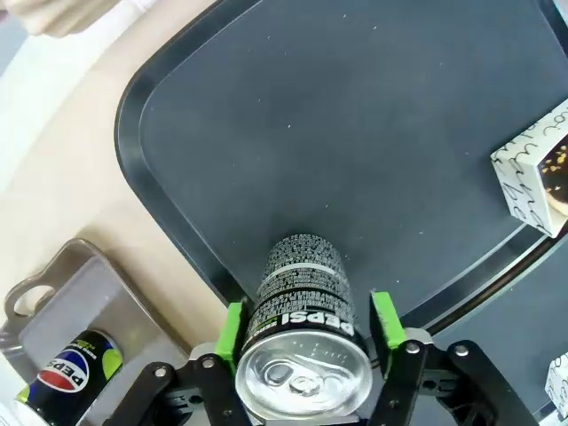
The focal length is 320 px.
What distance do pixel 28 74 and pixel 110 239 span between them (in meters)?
0.170

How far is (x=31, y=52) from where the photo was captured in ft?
0.632

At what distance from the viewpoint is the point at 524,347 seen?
230mm

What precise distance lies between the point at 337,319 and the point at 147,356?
0.224m

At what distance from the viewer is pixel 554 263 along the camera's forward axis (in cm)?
20.6

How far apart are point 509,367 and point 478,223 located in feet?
0.560

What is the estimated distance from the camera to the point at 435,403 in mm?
254

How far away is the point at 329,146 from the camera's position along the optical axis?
19.8cm

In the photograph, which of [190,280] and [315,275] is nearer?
[315,275]

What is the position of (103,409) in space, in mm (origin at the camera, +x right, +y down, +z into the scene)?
(-219, 233, 297)

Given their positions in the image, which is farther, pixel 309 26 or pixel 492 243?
pixel 492 243

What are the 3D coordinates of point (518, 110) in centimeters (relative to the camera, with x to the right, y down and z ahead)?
(16.6, -7.6, 17.6)

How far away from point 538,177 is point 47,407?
0.354 metres

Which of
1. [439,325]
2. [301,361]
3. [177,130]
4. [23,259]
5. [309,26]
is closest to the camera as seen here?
[301,361]

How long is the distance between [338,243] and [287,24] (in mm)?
148

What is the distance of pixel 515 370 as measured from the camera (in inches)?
9.38

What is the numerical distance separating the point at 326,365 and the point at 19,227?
0.310 metres

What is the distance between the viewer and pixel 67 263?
22.7 centimetres

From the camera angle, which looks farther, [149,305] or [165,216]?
[149,305]

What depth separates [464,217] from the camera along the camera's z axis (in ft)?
0.664

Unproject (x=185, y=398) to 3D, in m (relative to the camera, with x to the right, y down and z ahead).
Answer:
(-0.033, 0.061, 0.094)

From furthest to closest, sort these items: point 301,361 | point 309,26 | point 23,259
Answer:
point 23,259
point 309,26
point 301,361

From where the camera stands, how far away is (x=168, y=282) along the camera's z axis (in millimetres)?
237
